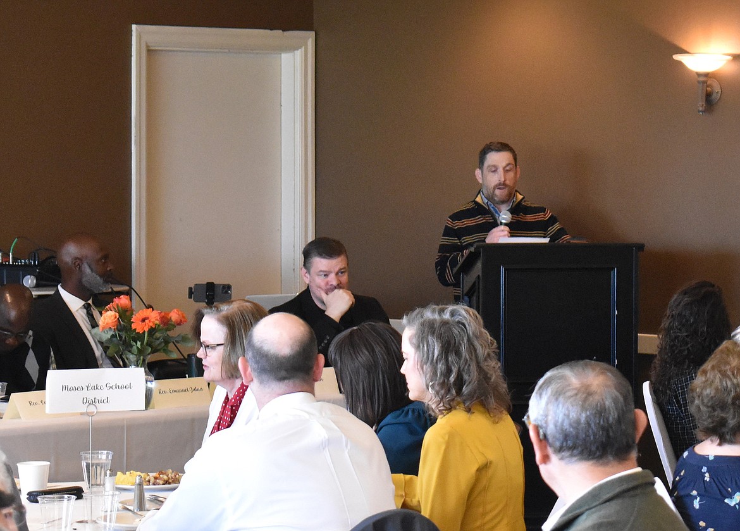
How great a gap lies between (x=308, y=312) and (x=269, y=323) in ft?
14.5

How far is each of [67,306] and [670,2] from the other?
358cm

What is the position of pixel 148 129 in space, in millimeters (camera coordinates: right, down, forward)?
(-1364, -837, 11164)

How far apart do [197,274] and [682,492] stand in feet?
22.9

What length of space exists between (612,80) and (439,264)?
5.19 ft

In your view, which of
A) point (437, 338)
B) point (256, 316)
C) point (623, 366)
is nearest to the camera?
point (437, 338)

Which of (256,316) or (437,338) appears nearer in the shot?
(437,338)

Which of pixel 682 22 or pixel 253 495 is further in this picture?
pixel 682 22

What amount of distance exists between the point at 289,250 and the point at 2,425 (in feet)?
22.4

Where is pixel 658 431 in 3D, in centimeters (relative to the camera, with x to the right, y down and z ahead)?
(101, 58, 634)

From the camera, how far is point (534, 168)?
10.4 meters

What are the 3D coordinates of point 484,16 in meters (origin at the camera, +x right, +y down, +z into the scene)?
(0.68, -1.47, 10.73)

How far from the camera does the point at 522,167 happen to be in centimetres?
1047

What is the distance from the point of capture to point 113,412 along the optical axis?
5.31 meters

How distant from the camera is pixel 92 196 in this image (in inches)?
426

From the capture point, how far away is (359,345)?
5078 millimetres

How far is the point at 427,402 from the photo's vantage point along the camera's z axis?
181 inches

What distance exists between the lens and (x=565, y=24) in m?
10.2

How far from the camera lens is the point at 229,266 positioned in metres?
11.6

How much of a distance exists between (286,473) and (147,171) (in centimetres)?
774

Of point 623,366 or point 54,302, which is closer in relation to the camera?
point 623,366

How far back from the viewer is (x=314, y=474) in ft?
12.0

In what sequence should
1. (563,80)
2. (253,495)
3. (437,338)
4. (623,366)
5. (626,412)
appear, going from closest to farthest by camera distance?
(626,412)
(253,495)
(437,338)
(623,366)
(563,80)
